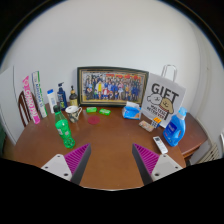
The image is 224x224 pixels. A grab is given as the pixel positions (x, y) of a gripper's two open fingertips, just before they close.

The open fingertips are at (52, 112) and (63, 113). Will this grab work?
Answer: Yes

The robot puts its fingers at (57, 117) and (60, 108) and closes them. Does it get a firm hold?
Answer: Yes

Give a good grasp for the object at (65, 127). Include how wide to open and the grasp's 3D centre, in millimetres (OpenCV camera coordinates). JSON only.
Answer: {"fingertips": [[51, 114], [63, 114]], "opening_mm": 62, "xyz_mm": [-220, 11, 300]}

